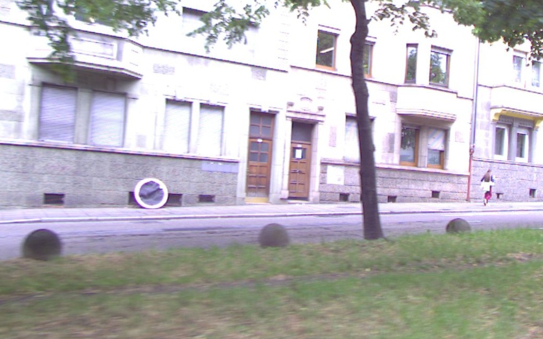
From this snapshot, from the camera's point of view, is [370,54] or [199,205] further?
[370,54]

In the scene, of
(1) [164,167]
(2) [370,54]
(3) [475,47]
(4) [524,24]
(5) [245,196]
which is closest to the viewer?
(4) [524,24]

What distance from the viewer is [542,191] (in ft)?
87.8

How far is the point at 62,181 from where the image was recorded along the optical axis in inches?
664

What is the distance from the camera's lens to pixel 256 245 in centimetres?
814

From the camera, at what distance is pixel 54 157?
16788 millimetres

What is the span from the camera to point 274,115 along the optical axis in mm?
20103

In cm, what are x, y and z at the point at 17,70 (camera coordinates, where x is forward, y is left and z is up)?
(1630, 723, 273)

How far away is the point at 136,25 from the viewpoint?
1153cm

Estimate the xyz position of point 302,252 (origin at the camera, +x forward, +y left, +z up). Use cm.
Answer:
(740, -42, -107)

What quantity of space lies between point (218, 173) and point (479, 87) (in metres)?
13.1

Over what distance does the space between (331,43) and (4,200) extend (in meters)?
12.5

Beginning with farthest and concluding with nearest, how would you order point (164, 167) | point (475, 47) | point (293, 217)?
point (475, 47), point (164, 167), point (293, 217)

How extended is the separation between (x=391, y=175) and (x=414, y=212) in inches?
149

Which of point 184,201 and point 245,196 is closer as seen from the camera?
point 184,201

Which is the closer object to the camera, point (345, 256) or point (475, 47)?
point (345, 256)

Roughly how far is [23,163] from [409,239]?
40.2 feet

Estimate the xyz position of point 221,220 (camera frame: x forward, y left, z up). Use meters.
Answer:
(13.98, 1.25, -1.23)

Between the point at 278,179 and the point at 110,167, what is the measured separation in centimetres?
587

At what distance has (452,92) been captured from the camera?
22.9 meters

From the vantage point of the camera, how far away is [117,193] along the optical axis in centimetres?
1757

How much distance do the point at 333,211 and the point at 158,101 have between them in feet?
21.8

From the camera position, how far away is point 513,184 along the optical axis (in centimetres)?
2585
